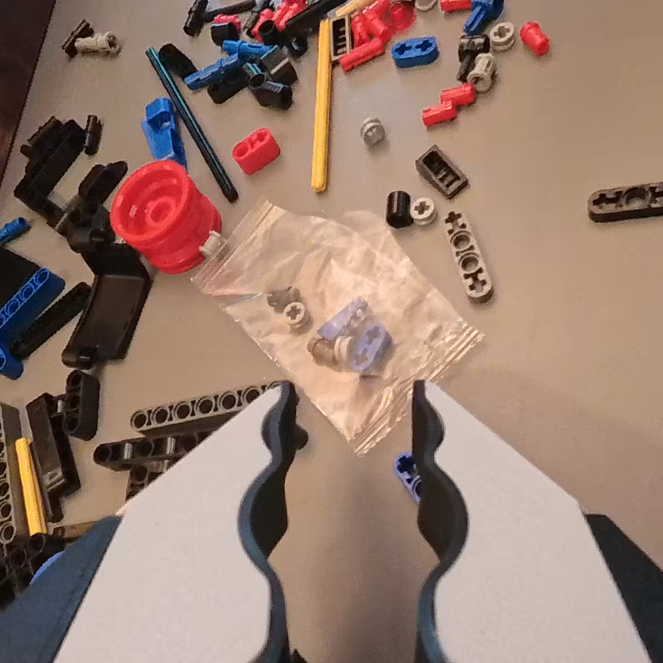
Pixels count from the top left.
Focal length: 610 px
I'm wondering how far the yellow axle near <321, 104> is from the spot at pixel <657, 520>. Answer in cm. Tell me briefly. Answer: My estimate is 16.8 cm.
The spot at pixel <319, 297> is how far from the red wheel hub near <164, 216>? Answer in cm. Tell me briefly. Answer: It's about 6.7 cm.
How far is it from the spot at pixel <339, 614> over to the spot at pixel <34, 374>? Answer in cm. Tell me briefly. Answer: About 14.9 cm apart.
The spot at pixel <319, 297> further away than the yellow axle near <321, 104>? Answer yes or no. Answer: no
From the viewpoint of this shot, is the red wheel hub near <164, 216> under 50 cm away? Answer yes or no. Answer: yes
Which is further off, the spot at pixel <657, 520> or the spot at pixel <34, 374>? Tell me briefly. Answer: That would be the spot at pixel <34, 374>.
